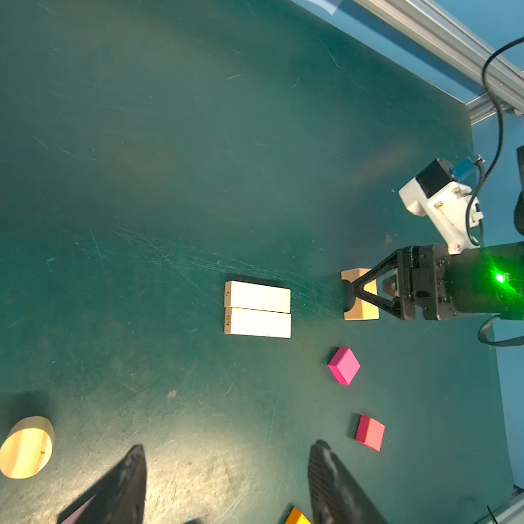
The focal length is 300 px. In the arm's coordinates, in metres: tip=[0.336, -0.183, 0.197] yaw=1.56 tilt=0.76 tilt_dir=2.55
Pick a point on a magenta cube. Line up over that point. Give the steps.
Magenta cube: pixel (344, 366)
Spot straight below the gripper: (124, 381)
Error right in the image ≈ 0.249 m
Error up in the image ≈ 0.001 m
Image right, in the arm's axes = (cos(yaw), sin(yaw)) = (cos(1.56), sin(1.56)) = (0.011, 1.000)
Image up, in the arm's axes = (-sin(yaw), cos(yaw)) = (-1.000, 0.011)
Move = error right × image right + error up × image up = 0.249 × (0.011, 1.000) + 0.001 × (-1.000, 0.011) = (0.002, 0.249) m
Goal = tip + move = (0.336, -0.183) + (0.002, 0.249) = (0.338, 0.066) m
Distance to move = √(0.002² + 0.249²) = 0.249 m
Lined up before the move (within 0.02 m)? 0.249 ≥ 0.02, so no
